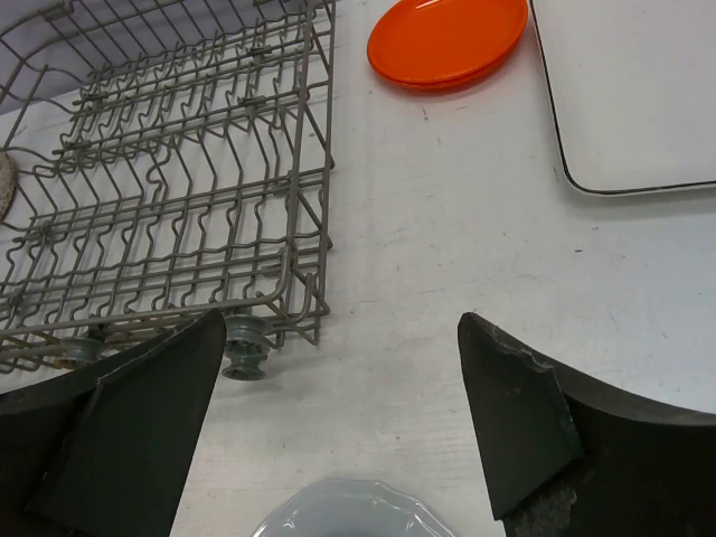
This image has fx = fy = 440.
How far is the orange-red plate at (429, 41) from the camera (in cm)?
43.4
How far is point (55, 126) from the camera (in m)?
0.579
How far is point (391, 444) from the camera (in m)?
0.279
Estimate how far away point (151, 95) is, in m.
0.542
